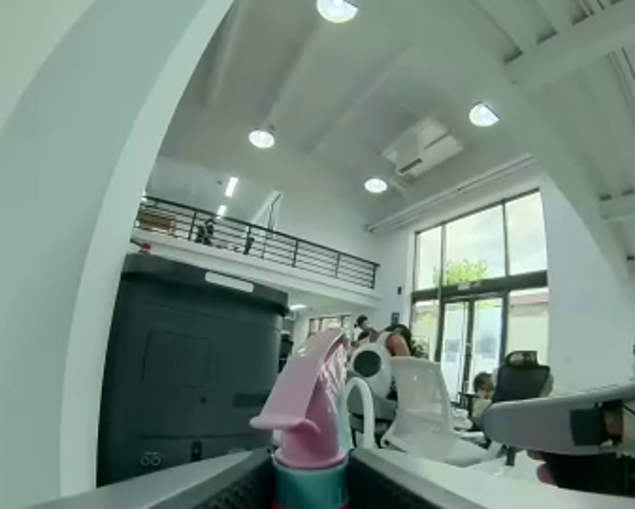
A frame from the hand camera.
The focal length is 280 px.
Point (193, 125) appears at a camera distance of 5.6 m.
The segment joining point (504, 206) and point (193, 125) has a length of 6.6 m.
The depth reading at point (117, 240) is 0.5 m.
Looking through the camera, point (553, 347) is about 3.7 m away.
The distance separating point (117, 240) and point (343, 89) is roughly 5.9 m.
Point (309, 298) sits 7.0 m from the camera.
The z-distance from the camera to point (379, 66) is 4.8 m.
